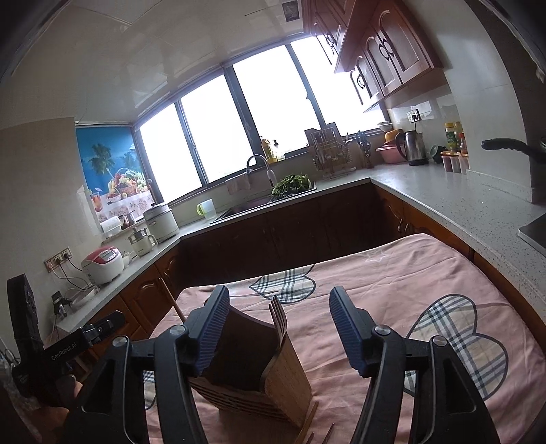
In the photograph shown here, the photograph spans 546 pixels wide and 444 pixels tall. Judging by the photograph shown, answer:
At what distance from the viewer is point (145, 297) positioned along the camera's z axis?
1061mm

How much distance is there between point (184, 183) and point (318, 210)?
1631 mm

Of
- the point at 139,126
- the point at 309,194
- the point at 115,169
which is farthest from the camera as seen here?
the point at 139,126

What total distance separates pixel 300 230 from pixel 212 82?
5.966 feet

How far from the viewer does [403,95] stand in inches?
37.26

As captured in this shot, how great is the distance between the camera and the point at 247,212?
4.553 feet

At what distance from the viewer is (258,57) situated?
156.5 centimetres

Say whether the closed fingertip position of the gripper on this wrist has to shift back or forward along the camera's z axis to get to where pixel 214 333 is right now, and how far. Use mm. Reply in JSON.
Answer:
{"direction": "back", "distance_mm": 41}

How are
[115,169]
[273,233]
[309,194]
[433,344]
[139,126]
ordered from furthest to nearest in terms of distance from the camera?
1. [139,126]
2. [115,169]
3. [273,233]
4. [309,194]
5. [433,344]

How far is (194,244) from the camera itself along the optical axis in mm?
1519

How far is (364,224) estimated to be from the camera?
1.250 meters

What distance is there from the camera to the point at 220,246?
4.874 feet

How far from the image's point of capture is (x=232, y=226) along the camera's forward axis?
4.624 ft

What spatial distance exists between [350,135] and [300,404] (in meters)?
2.002

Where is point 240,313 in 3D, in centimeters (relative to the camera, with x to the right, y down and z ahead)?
(-3.9, 8.3, 20.8)

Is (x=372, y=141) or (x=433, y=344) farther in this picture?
(x=372, y=141)

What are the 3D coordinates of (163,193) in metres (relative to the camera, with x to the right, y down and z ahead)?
(-1.373, -0.490, 2.250)

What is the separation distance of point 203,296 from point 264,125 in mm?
1752

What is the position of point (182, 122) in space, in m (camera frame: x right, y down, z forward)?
(-1.040, -1.224, 1.896)

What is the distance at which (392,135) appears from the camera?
132.5cm

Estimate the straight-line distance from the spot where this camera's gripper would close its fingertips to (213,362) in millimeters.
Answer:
131

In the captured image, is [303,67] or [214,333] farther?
[303,67]

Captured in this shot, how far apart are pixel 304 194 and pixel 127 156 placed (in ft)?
6.709

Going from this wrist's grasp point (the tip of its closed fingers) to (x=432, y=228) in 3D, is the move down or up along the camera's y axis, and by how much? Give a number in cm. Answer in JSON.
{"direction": "up", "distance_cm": 5.4}

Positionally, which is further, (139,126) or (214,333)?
(139,126)

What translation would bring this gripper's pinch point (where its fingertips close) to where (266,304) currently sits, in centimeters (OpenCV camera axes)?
(-2.8, 12.7, 34.3)

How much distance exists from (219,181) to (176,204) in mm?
557
